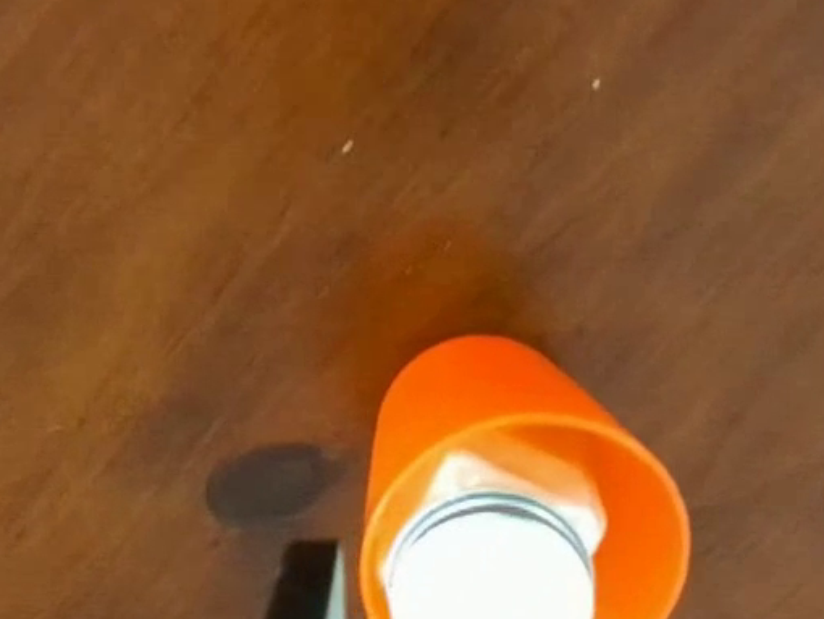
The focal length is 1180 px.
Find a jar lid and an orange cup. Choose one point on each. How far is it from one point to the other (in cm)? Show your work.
Jar lid: at (488, 568), depth: about 24.4 cm
Orange cup: at (480, 387), depth: about 28.3 cm
Difference in the image plane: about 3.9 cm
Depth difference = 28.3 - 24.4 = 3.9 cm
Straight-line distance = sqrt(difference in the image plane^2 + depth difference^2) = sqrt(3.9^2 + 3.9^2) = 5.5 cm
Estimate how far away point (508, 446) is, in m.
0.263
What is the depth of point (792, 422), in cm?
36.4
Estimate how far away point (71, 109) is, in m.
0.298
